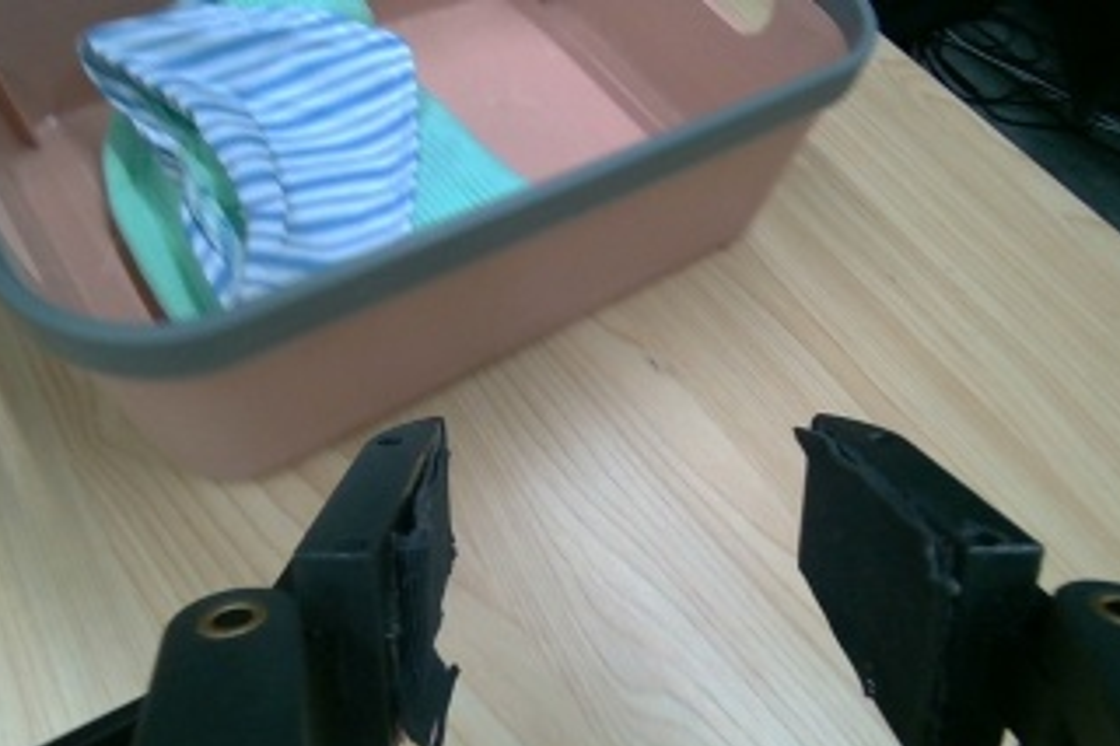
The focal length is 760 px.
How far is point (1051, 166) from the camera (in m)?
1.48
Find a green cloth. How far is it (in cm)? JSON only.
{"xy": [467, 180], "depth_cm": 26.5}
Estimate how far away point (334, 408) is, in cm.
22.4
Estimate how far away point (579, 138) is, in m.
0.33
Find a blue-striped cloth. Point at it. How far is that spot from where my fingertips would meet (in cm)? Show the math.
Where the fingertips would meet: at (622, 464), depth ≈ 11.2 cm
Blue-striped cloth: at (267, 96), depth ≈ 27.2 cm
Ahead = object depth − fingertip depth = 27.2 − 11.2 = 16.0 cm
Right of the fingertips ≈ -11.5 cm
Down from the fingertips ≈ -12.3 cm
Total distance = √(ahead² + right² + down²) = √(16.0² + (-11.5)² + (-12.3)²) = 23.2 cm
